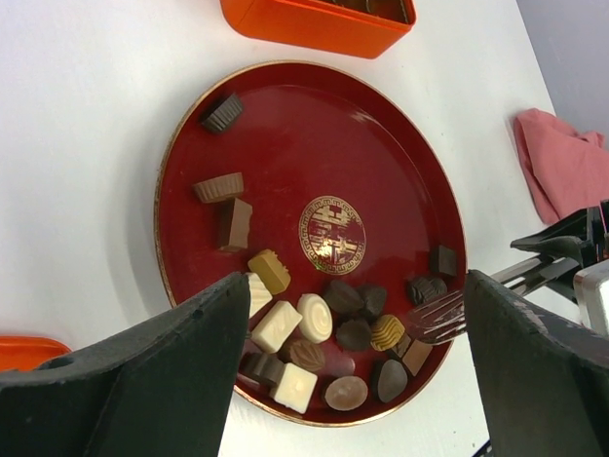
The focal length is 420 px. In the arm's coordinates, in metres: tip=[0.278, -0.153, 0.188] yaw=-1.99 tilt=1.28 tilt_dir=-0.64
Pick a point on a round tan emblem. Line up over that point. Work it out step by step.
Round tan emblem: pixel (333, 232)
Where the gripper would land: (201, 320)
Offset right in the image ≈ 0.103 m
Offset up in the image ≈ 0.082 m
Image right, in the arm's axes = (cos(yaw), sin(yaw)) = (cos(-1.99), sin(-1.99)) = (-0.407, -0.913)
Image up, in the arm's axes = (-sin(yaw), cos(yaw)) = (0.913, -0.407)
Move = offset right × image right + offset up × image up = 0.103 × (-0.407, -0.913) + 0.082 × (0.913, -0.407) = (0.033, -0.127) m
Goal = tip + move = (0.278, -0.153) + (0.033, -0.127) = (0.311, -0.280) m
Length of the move = √(0.033² + (-0.127)²) = 0.131 m
Lined up already (within 0.02 m)? 0.131 ≥ 0.02, so no
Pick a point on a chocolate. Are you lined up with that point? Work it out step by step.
Chocolate: pixel (316, 318)
Where the gripper would land: (201, 320)
Offset right in the image ≈ 0.084 m
Offset up in the image ≈ 0.007 m
Image right, in the arm's axes = (cos(yaw), sin(yaw)) = (cos(-1.99), sin(-1.99)) = (-0.407, -0.913)
Image up, in the arm's axes = (-sin(yaw), cos(yaw)) = (0.913, -0.407)
Move = offset right × image right + offset up × image up = 0.084 × (-0.407, -0.913) + 0.007 × (0.913, -0.407) = (-0.028, -0.080) m
Goal = tip + move = (0.278, -0.153) + (-0.028, -0.080) = (0.250, -0.233) m
Length of the move = √((-0.028)² + (-0.080)²) = 0.085 m
Lined up (within 0.02 m)? 0.085 ≥ 0.02, so no
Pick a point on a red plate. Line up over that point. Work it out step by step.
Red plate: pixel (350, 146)
Where the gripper would land: (201, 320)
Offset right in the image ≈ 0.121 m
Offset up in the image ≈ 0.171 m
Image right, in the arm's axes = (cos(yaw), sin(yaw)) = (cos(-1.99), sin(-1.99)) = (-0.407, -0.913)
Image up, in the arm's axes = (-sin(yaw), cos(yaw)) = (0.913, -0.407)
Move = offset right × image right + offset up × image up = 0.121 × (-0.407, -0.913) + 0.171 × (0.913, -0.407) = (0.107, -0.180) m
Goal = tip + move = (0.278, -0.153) + (0.107, -0.180) = (0.385, -0.333) m
Length of the move = √(0.107² + (-0.180)²) = 0.209 m
Lined up already (within 0.02 m)? 0.209 ≥ 0.02, so no
